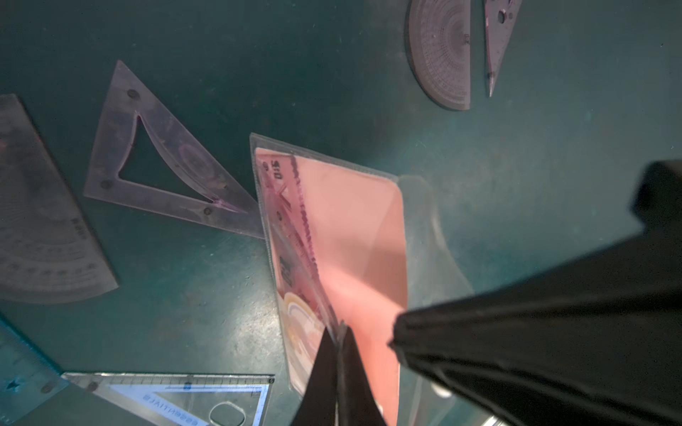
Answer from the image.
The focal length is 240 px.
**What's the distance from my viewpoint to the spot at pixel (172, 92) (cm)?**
roughly 12.7 centimeters

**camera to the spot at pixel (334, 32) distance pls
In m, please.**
roughly 0.151 meters

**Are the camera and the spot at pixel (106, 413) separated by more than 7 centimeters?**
yes

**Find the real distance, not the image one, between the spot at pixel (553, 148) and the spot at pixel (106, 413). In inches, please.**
roughly 15.6 inches

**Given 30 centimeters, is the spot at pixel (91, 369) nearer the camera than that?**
yes

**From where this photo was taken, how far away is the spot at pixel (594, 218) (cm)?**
roughly 27.3 centimeters

